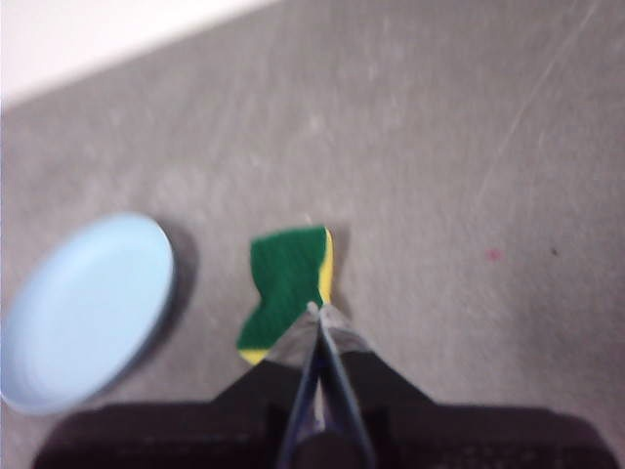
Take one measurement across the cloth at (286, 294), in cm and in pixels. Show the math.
Real size ≈ 5.6 cm
Edges: (257, 290), (330, 301)
Apparent size = √((330 − 257)² + (301 − 290)²) = 74 px
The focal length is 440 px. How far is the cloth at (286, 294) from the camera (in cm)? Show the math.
Depth = focal length × real size ÷ apparent size = 440 × 5.6 ÷ 74 = 33.3 cm
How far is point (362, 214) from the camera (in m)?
0.374
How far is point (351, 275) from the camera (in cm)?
34.6
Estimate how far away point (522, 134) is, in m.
0.353
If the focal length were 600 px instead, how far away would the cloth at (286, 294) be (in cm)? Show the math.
Depth = focal length × real size ÷ apparent size = 600 × 5.6 ÷ 74 = 45.4 cm
